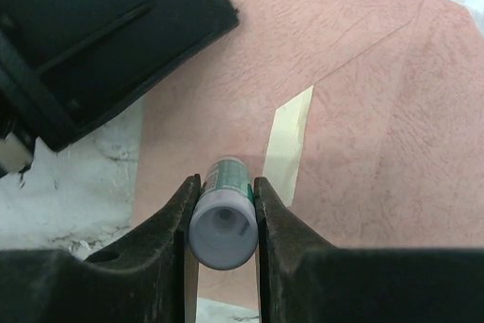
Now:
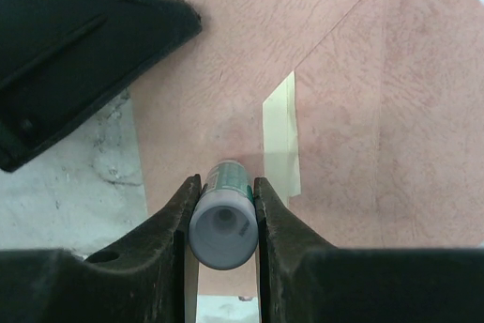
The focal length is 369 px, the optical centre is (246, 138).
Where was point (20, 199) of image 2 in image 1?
[17, 179]
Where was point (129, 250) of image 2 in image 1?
on the gripper
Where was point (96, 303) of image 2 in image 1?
on the gripper
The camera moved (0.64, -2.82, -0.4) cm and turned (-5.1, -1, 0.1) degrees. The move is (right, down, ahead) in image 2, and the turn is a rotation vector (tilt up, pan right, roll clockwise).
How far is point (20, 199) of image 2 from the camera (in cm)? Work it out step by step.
In image 1: (17, 179)
Lens distortion: small
With the camera's turn undone = (17, 179) rotated by (5.1, 1, -0.1) degrees = (27, 146)
Parallax in y = 146 − 199 = -53 px
Pixels from centre = 146 − 138 = 8 px
Depth = (focal length × move down − pixels from centre × move ahead) / parallax = (369 × (-2.82) − 8 × (-0.4)) / (-53) = (-1040.58 − (-3.2)) / (-53) = -1037.38 / (-53) = 19.6 cm
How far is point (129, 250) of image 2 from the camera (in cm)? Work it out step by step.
In image 1: it moves with the camera, so can't triangulate
Depth ≈ 7.9 cm
